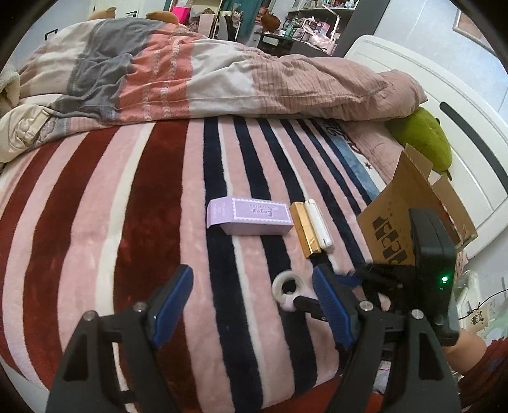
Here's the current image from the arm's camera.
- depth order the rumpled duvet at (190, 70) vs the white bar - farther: The rumpled duvet
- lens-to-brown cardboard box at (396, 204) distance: 24.5 cm
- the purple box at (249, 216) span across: 4.7 cm
